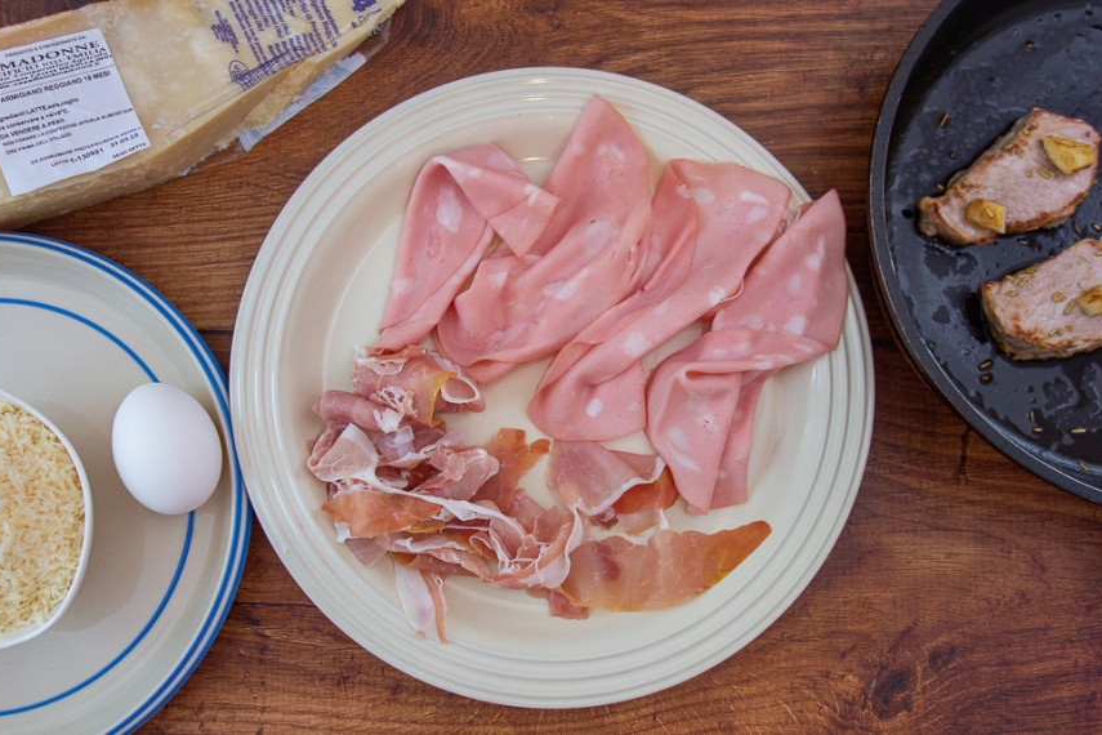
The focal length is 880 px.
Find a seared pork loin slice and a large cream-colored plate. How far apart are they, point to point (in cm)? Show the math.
Seared pork loin slice: pixel (1017, 182), depth ≈ 38.7 cm
Large cream-colored plate: pixel (344, 308), depth ≈ 41.3 cm
Offset across the image ≈ 30.3 cm
Depth offset = 41.3 − 38.7 = 2.6 cm
Total distance = √(offset across the image² + depth offset²) = √(30.3² + 2.6²) = 30.4 cm
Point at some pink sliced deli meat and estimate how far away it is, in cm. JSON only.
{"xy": [748, 359], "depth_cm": 39.8}
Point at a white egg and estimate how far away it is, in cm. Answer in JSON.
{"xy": [165, 449], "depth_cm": 35.5}
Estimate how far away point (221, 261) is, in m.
0.411
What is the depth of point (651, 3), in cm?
42.1
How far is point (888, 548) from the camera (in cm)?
42.5
